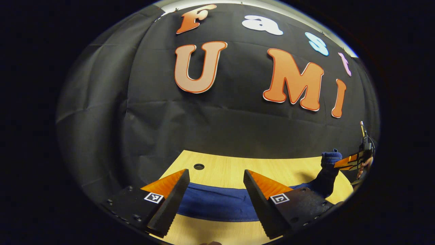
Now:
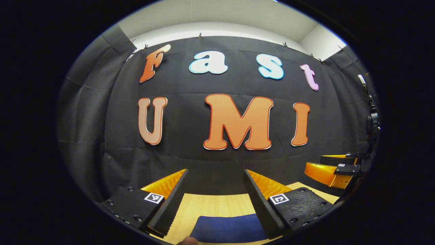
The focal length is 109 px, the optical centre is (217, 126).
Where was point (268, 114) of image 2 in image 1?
[320, 79]
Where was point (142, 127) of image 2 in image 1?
[182, 75]
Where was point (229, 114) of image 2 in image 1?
[290, 70]
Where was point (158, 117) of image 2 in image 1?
[212, 60]
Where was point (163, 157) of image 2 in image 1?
[208, 108]
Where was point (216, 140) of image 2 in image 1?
[276, 91]
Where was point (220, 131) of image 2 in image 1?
[281, 83]
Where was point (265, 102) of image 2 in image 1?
[318, 69]
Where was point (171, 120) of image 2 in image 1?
[226, 65]
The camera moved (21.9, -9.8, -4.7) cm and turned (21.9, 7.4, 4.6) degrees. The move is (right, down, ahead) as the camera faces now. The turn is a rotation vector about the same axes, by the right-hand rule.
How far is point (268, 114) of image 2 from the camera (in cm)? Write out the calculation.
Same point in image 1: (320, 79)
Lens distortion: too large to triangulate
Depth ≈ 55.7 cm
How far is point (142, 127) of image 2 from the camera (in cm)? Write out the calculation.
Same point in image 1: (182, 75)
Lens distortion: too large to triangulate
Depth ≈ 58.2 cm
